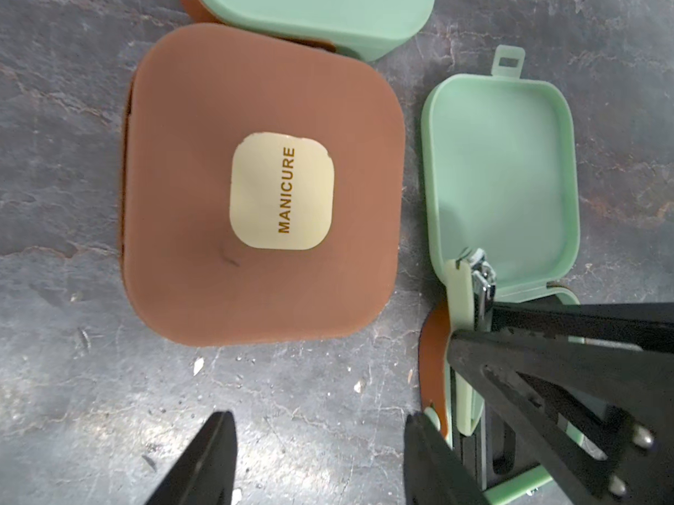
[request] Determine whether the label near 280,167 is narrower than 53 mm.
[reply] Yes.
